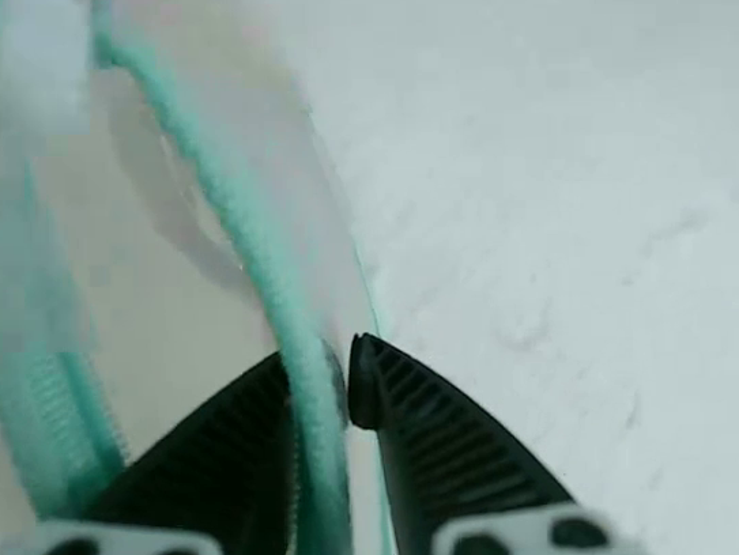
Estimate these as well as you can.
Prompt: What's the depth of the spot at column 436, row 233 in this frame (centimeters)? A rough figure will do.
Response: Maybe 31 cm.

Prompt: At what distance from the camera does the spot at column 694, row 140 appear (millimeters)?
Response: Depth: 325 mm.

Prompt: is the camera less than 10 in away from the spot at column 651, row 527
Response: No

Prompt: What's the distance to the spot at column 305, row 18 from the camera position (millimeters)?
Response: Depth: 297 mm.

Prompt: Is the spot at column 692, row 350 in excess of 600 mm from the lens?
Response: No

